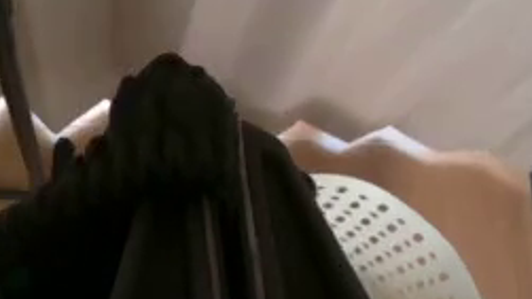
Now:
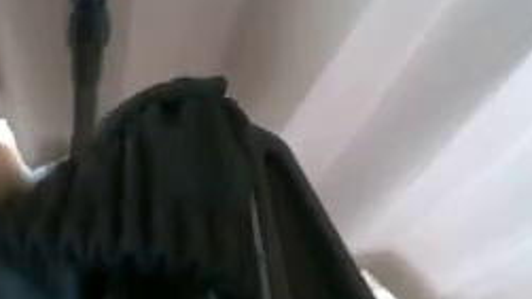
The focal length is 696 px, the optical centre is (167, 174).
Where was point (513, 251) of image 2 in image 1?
[421, 63]
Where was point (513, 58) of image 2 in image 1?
out of view
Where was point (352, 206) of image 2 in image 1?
[267, 78]
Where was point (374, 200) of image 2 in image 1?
[288, 59]
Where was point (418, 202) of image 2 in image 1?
[327, 48]
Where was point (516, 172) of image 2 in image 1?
out of view
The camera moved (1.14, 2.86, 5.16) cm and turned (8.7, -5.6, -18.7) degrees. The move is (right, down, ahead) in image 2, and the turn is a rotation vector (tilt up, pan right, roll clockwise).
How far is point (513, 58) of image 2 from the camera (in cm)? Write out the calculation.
In image 1: out of view, so can't triangulate
Estimated depth ≈ 65.9 cm
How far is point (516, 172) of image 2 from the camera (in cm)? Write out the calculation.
In image 1: out of view, so can't triangulate
Estimated depth ≈ 84.1 cm
